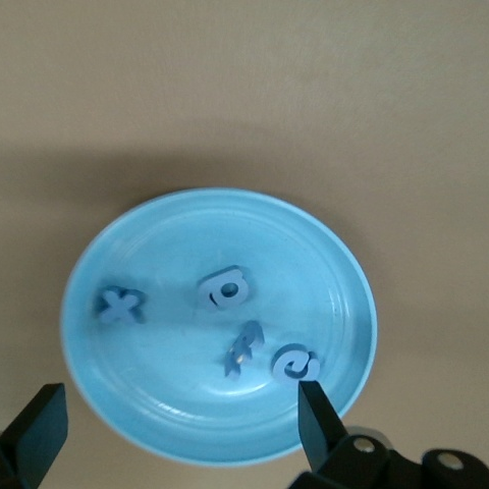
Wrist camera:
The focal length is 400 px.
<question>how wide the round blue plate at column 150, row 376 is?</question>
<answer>19.6 cm</answer>
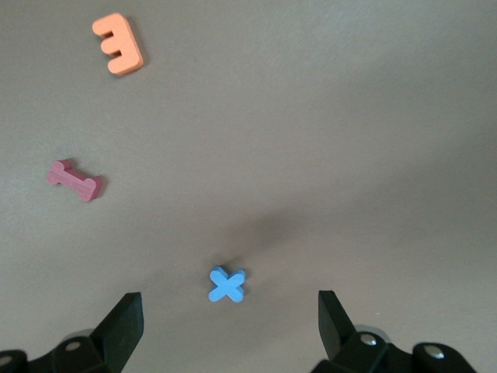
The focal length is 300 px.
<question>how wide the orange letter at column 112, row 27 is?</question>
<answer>2.0 cm</answer>
